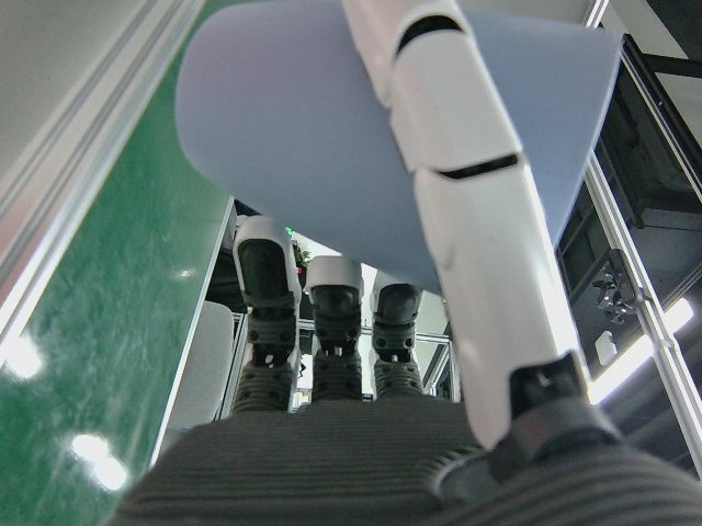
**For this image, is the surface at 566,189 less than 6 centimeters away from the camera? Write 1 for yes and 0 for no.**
0

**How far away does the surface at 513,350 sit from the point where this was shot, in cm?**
The camera sees the surface at 513,350 at a depth of 8.2 centimeters.

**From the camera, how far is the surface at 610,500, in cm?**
From the viewpoint of this photo, the surface at 610,500 is 6.7 centimeters away.

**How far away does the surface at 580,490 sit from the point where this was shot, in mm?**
The camera is separated from the surface at 580,490 by 69 millimeters.

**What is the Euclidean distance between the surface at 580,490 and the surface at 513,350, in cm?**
In the real scene, the surface at 580,490 and the surface at 513,350 are separated by 2.2 centimeters, point to point.

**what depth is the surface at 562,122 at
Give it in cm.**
From where the picture was taken, the surface at 562,122 is about 11.9 centimeters away.

